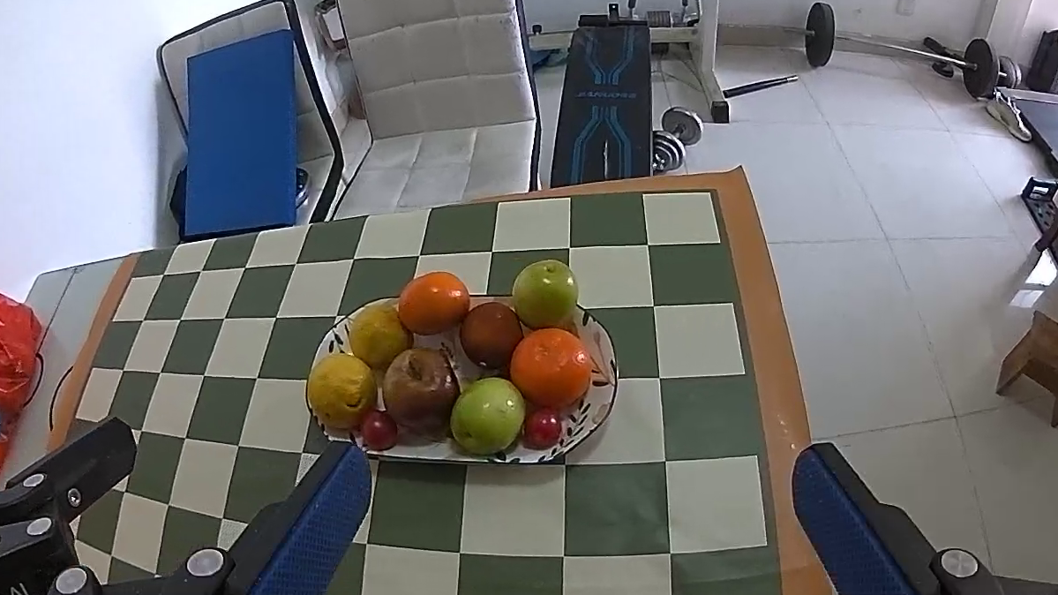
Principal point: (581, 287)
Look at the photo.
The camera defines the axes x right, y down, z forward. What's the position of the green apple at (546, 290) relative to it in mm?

(-25, -3, 424)

